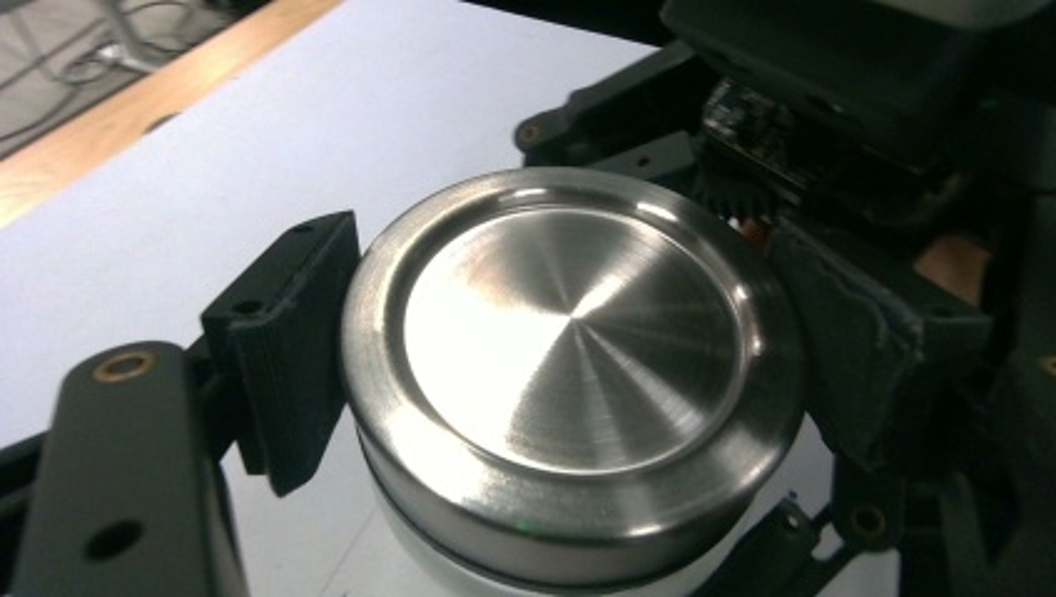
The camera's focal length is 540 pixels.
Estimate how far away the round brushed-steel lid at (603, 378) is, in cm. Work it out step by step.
Actual size ≈ 6.4 cm
Endpoints: (349, 378), (798, 378)
Size in pixels = 798 - 349 = 449 px
Depth = focal length * actual size / size in pixels = 540 * 6.4 / 449 = 7.7 cm
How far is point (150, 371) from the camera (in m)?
0.07
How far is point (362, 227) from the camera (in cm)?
33.2
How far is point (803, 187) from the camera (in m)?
0.10
